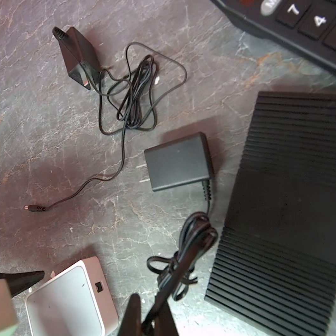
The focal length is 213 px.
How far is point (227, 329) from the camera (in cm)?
16.3
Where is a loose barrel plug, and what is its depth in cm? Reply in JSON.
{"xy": [33, 208], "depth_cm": 28.0}
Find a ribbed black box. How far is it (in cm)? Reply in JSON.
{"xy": [304, 213], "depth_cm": 12.6}
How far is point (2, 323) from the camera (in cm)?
12.0
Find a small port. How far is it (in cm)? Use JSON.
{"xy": [99, 286], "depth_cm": 21.3}
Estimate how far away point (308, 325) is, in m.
0.119
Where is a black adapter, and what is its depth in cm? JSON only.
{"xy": [178, 166], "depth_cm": 17.3}
